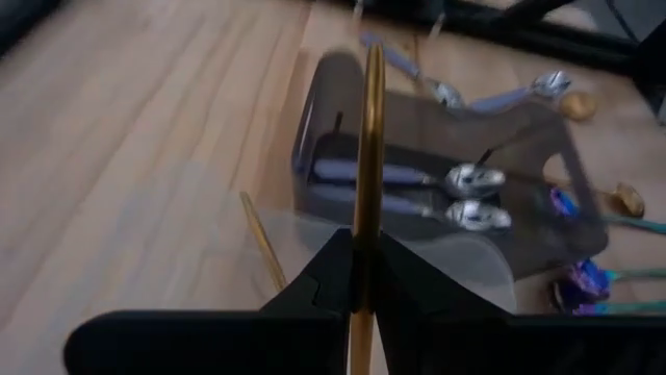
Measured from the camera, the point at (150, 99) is 297 mm away.
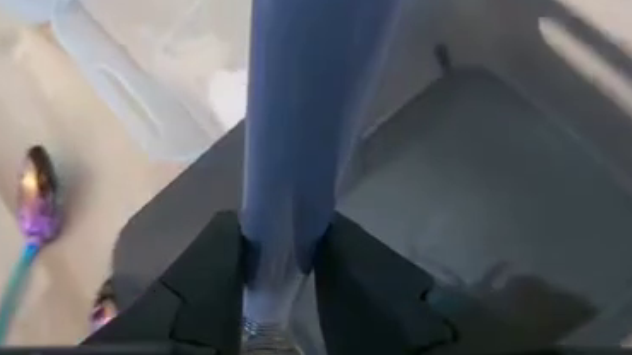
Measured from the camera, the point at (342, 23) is 65 mm away.
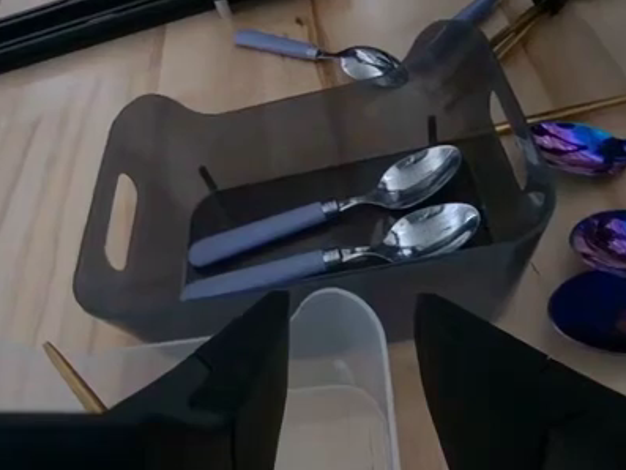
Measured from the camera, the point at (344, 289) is 190 mm away.
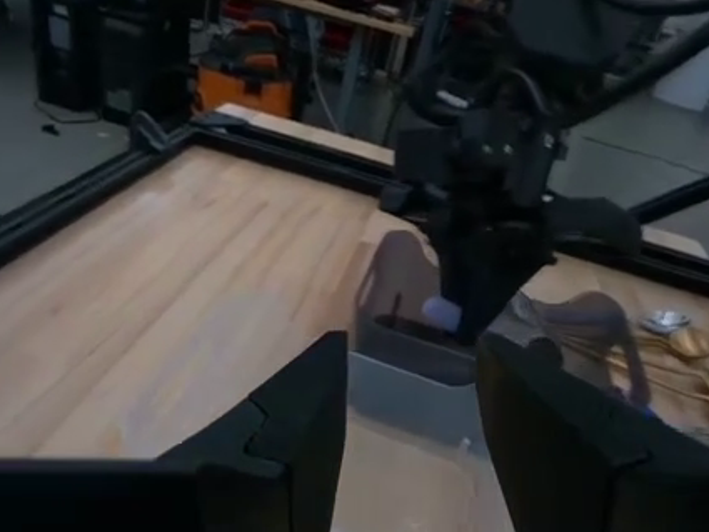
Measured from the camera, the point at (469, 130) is 288 mm away.
